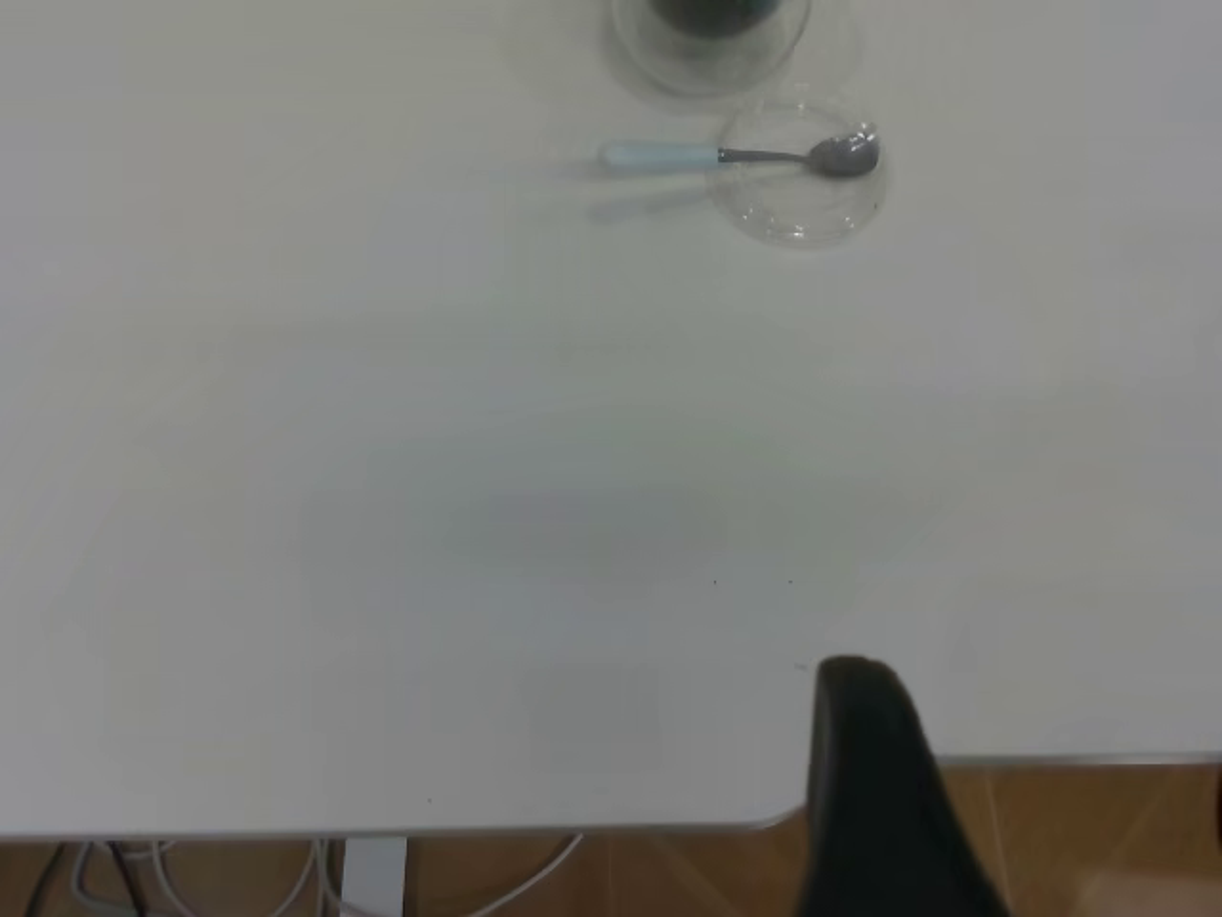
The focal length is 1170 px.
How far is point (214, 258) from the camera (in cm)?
54.7
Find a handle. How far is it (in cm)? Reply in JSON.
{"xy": [621, 157], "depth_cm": 57.9}
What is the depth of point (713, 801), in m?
0.444
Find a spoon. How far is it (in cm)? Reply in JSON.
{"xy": [842, 157], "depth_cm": 58.0}
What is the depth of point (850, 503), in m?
0.500
